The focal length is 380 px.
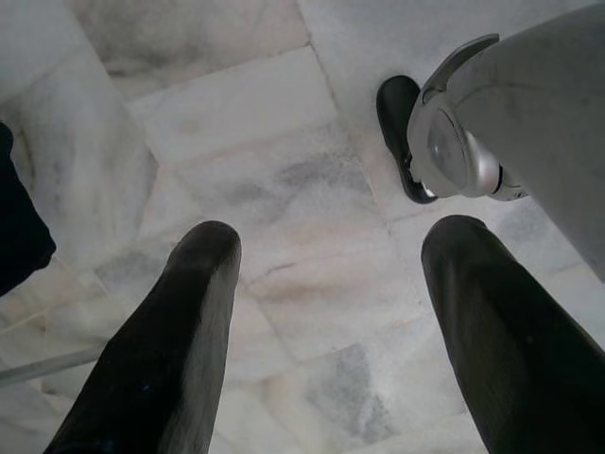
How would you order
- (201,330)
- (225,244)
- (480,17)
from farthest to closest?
(480,17) → (225,244) → (201,330)

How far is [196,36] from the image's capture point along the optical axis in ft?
1.75

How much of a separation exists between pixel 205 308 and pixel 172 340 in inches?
0.42

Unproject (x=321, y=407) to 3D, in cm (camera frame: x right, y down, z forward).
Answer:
(3.9, 36.9, 78.6)

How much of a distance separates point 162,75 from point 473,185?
1.602 feet

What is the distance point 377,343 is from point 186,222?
420mm

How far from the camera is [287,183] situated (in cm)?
61.6

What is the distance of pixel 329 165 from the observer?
0.60m

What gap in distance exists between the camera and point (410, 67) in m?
0.55

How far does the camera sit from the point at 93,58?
0.55 metres

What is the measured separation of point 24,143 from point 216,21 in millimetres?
381

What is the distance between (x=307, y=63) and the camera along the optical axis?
54.6 centimetres

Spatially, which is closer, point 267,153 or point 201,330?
point 201,330

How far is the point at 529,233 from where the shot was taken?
63.4 cm

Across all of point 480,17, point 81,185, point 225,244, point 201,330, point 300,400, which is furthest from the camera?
point 300,400

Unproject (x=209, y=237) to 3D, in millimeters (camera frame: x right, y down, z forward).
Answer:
(-23, 2, 90)

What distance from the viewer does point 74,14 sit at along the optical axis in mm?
536

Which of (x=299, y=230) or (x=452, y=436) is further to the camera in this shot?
(x=452, y=436)

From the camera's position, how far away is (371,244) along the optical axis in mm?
651

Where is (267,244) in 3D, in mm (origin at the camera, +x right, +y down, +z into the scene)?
(-61, 24, 656)

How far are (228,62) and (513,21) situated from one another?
40.6 cm

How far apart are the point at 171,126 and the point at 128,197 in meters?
0.14

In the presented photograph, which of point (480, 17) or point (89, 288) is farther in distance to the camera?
point (89, 288)
